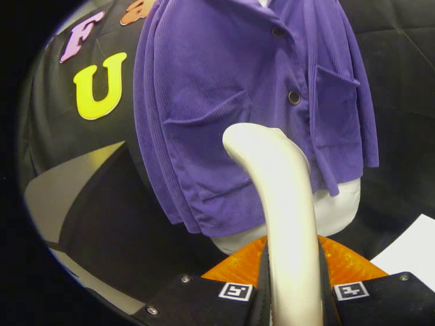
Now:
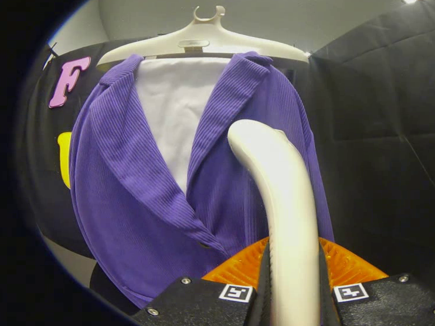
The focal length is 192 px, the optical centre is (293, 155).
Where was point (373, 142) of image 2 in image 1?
[376, 36]
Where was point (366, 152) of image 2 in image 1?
[371, 44]
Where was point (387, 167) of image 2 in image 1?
[389, 53]
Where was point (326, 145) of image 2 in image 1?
hidden
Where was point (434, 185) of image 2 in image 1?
[429, 65]
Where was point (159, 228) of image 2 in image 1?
[248, 29]
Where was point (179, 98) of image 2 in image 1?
out of view
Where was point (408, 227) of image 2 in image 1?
[413, 100]
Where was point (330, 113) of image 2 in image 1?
hidden
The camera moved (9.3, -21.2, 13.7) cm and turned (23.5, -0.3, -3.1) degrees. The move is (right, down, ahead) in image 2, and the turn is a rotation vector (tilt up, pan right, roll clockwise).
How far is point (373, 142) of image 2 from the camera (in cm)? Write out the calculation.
In image 1: (376, 36)
Lens distortion: too large to triangulate
Estimated depth ≈ 63.0 cm
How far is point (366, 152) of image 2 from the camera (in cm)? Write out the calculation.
In image 1: (371, 44)
Lens distortion: too large to triangulate
Estimated depth ≈ 65.5 cm
